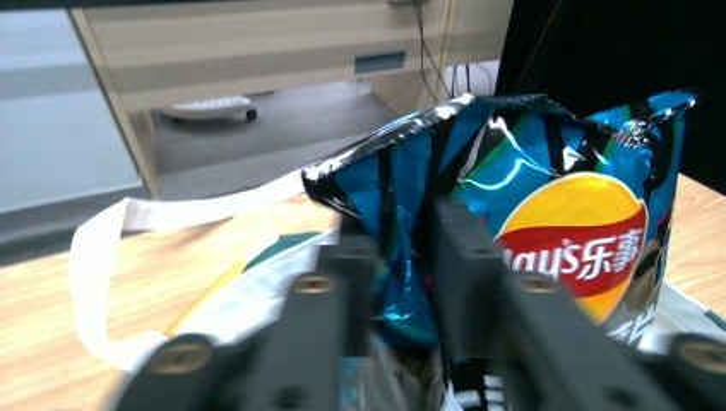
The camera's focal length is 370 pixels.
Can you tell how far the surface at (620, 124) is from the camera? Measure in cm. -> It's roughly 13.7 centimeters from the lens.
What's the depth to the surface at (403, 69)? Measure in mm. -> Estimated at 1473 millimeters.
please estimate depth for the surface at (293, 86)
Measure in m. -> The camera is 1.333 meters from the surface at (293, 86).
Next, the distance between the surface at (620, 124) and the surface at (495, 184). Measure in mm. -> They're about 60 millimeters apart.
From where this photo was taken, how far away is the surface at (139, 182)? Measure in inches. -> 49.6 inches.
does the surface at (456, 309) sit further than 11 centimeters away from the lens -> No
